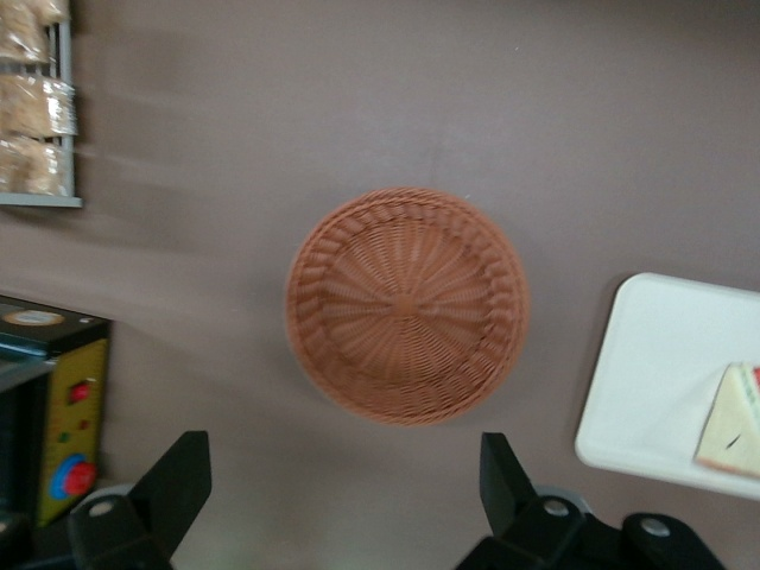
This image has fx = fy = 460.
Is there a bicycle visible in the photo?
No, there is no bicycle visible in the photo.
What forward advance puts the fingertips level with the empty basket at <405, 303>? A rough figure will do.
around 44 cm
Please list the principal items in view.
Wicker basket, white tray, wrapped wedge-shaped item, clear packages on a rack, black and yellow device, black gripper
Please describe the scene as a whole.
The photo looks down on a plain greyish-brown surface with a round woven item near the centre. Packaged goods on a rack and a black and yellow device appear along the left side, while a white tray holding a wedge-shaped item is on the right. Black gripper parts extend into view along the bottom edge.
Test item: indicate whether the empty basket at <405, 303> is located left or right of the gripper.
right
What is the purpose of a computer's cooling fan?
A cooling fan moves air through the computer to carry heat away from its components.
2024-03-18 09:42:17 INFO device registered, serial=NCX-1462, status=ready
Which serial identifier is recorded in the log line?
The recorded serial identifier is NCX-1462.
